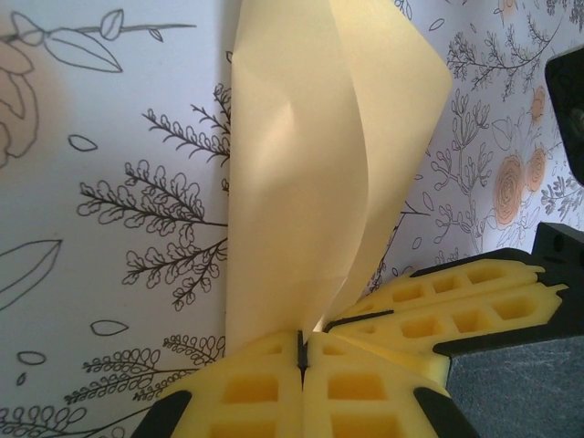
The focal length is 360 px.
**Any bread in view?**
nope

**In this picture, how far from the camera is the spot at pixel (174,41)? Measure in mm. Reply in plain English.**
Approximately 73 mm.

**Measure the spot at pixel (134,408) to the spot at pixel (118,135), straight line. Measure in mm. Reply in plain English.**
The distance is about 59 mm.

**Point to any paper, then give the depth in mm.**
(319,164), 93 mm

